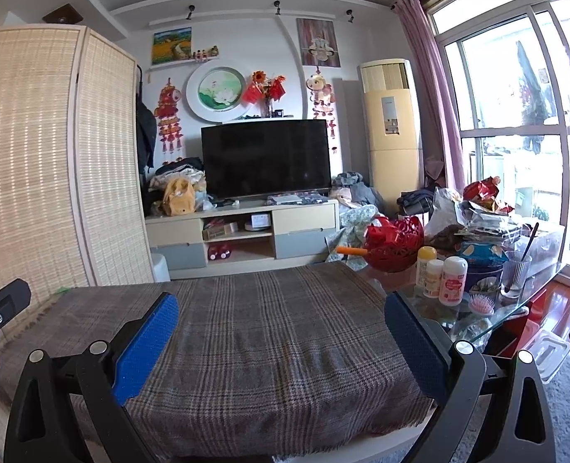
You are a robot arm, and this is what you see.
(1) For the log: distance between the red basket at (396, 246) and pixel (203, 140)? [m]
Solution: The vector from the red basket at (396, 246) to pixel (203, 140) has a length of 1.79m.
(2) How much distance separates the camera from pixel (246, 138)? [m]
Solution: In camera coordinates, pixel (246, 138) has a depth of 1.99m.
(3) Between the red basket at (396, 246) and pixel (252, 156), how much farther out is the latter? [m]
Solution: The extra depth of pixel (252, 156) over the red basket at (396, 246) is 1.39m.
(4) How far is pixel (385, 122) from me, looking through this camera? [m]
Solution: The distance from the camera to pixel (385, 122) is 1.84m.
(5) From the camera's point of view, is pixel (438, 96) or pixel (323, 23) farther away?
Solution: Seen from the camera, of pixel (323, 23) and pixel (438, 96) the further one is pixel (323, 23).
